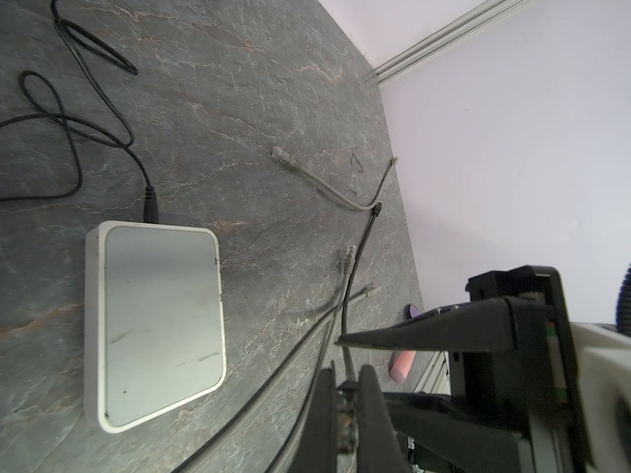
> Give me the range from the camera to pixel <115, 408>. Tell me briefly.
About 146 mm.
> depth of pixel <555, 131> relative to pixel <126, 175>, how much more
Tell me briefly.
Around 342 mm deeper.
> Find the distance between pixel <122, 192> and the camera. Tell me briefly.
Somewhere near 188 mm.
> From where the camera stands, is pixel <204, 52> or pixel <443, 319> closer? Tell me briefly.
Pixel <443, 319>, by the look of it.
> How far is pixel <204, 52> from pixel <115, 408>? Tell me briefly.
Estimated: 270 mm.
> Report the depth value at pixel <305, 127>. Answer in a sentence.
The depth is 372 mm.
